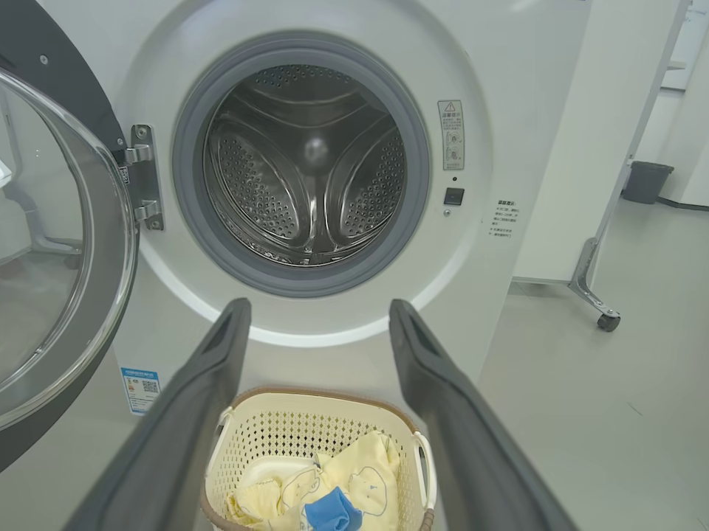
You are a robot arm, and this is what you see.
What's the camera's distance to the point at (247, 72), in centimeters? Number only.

40.0

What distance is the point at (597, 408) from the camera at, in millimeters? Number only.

835

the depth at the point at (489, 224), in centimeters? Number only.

46.9

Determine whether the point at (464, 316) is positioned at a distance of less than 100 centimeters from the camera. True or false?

true

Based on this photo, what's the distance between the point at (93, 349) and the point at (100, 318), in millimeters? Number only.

48

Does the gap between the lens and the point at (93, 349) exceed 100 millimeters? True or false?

true

